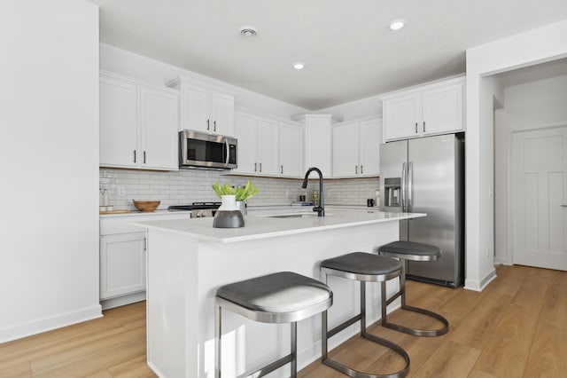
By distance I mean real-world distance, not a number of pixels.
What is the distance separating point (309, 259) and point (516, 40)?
332cm

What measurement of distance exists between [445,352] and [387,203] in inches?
93.9

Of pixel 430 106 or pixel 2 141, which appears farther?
pixel 430 106

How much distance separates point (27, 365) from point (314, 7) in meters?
3.48

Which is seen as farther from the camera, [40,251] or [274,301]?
[40,251]

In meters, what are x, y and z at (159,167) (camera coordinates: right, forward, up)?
(-1.47, 3.66, 0.26)

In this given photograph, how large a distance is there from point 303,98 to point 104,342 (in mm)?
4469

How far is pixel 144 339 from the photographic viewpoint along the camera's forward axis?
236 centimetres

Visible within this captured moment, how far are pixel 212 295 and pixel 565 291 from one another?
4.13 metres

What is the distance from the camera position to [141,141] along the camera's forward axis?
3.49 metres

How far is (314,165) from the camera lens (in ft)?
17.9

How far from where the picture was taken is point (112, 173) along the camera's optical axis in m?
3.54

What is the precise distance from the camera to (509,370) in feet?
6.39

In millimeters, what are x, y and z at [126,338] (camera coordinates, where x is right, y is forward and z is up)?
(-1214, 2369, -1152)

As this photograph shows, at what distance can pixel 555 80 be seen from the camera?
4.43 meters

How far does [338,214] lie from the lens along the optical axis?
2.87 m

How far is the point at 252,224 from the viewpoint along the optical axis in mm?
1860

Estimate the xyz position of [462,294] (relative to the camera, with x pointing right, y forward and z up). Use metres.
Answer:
(2.01, 3.45, -1.18)

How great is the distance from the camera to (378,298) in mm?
2768

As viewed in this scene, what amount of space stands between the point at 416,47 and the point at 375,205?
101 inches

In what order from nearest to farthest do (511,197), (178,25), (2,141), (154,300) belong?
(154,300)
(2,141)
(178,25)
(511,197)

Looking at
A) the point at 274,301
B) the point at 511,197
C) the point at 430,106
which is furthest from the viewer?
the point at 511,197

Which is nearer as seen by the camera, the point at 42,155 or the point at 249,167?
the point at 42,155
